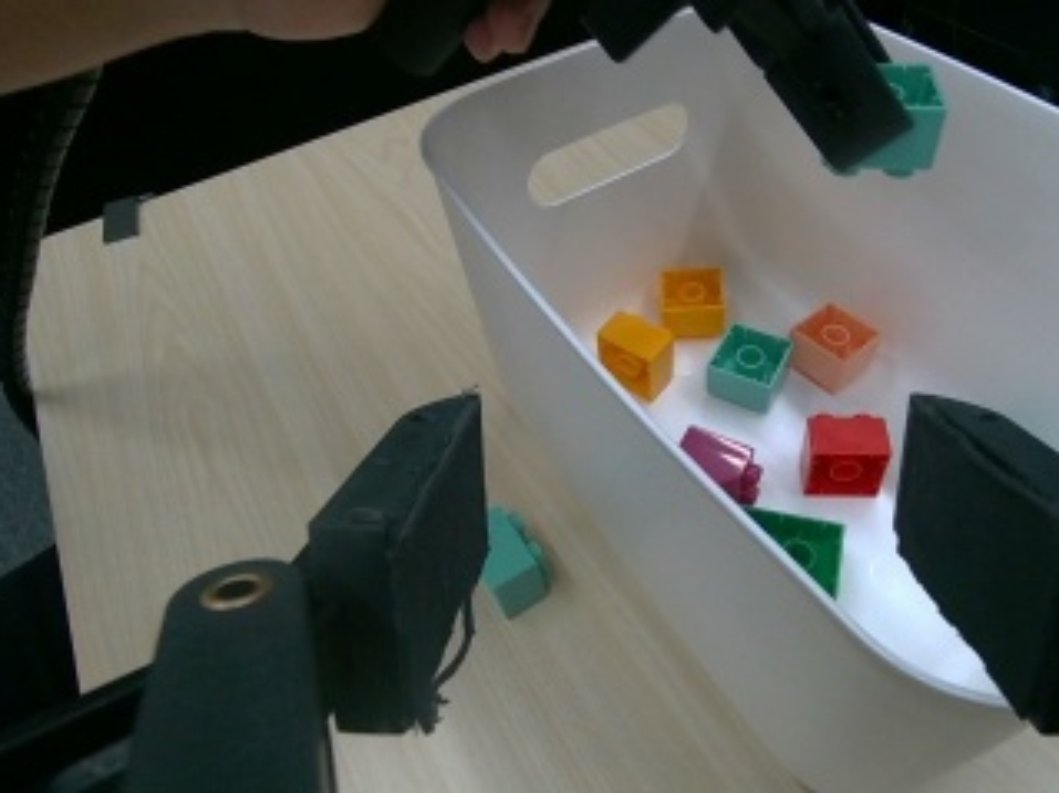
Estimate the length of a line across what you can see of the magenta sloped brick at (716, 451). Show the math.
True size ≈ 3.8 cm
Endpoints: (689, 428), (760, 488)
Apparent size = √((760 − 689)² + (488 − 428)²) = 93 px
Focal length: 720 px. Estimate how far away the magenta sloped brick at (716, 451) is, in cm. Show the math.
Distance = focal length × true size ÷ apparent size = 720 × 3.8 ÷ 93 = 29.4 cm
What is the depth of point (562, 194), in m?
0.468
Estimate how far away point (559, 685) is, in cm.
27.4
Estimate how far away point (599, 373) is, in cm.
17.7
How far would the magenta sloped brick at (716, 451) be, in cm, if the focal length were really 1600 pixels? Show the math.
Distance = focal length × true size ÷ apparent size = 1600 × 3.8 ÷ 93 = 65.4 cm
